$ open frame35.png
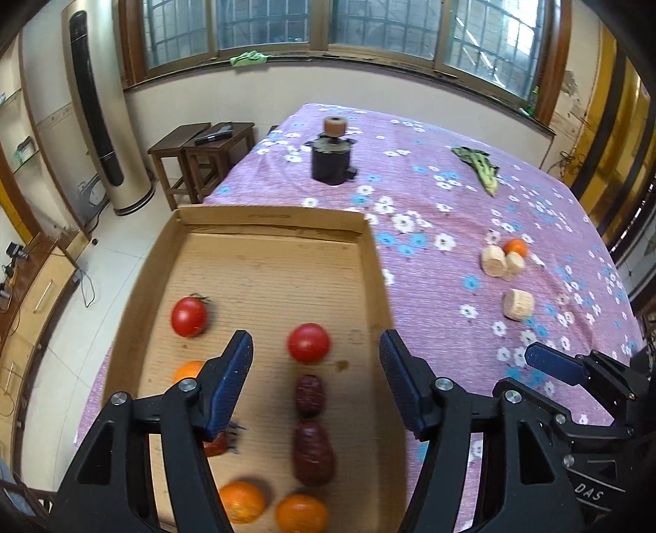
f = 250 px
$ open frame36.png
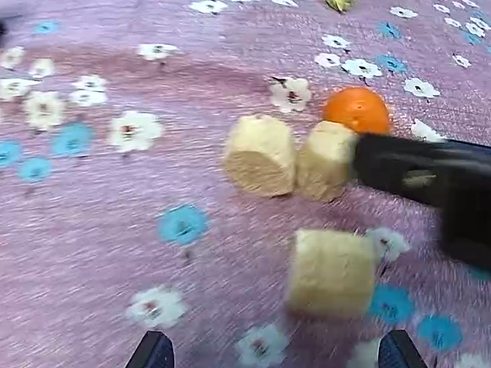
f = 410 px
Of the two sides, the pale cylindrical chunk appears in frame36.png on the right.
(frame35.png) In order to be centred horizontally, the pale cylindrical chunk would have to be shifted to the left.
